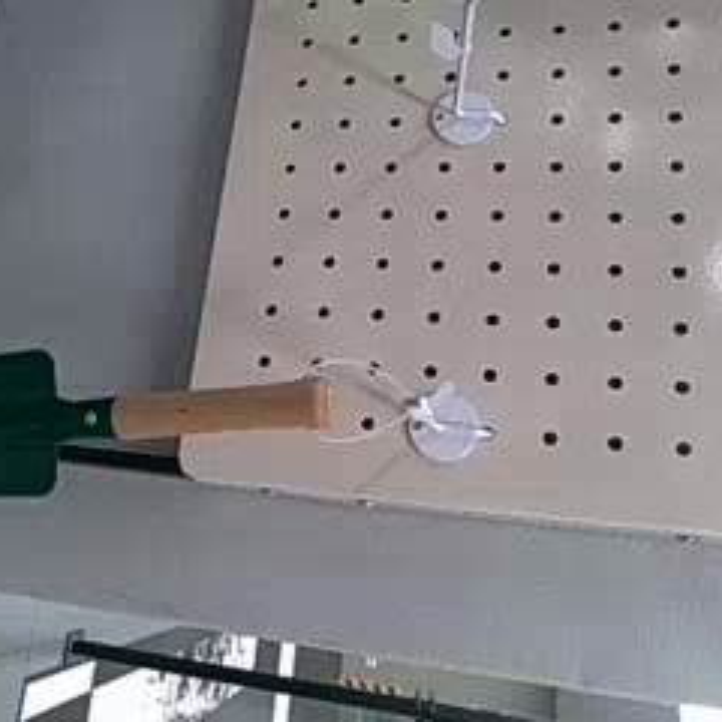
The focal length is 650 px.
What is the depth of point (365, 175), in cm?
36.4
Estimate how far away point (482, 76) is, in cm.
36.4
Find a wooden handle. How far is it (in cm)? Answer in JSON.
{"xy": [281, 407], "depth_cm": 25.0}
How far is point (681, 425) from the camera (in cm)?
29.8
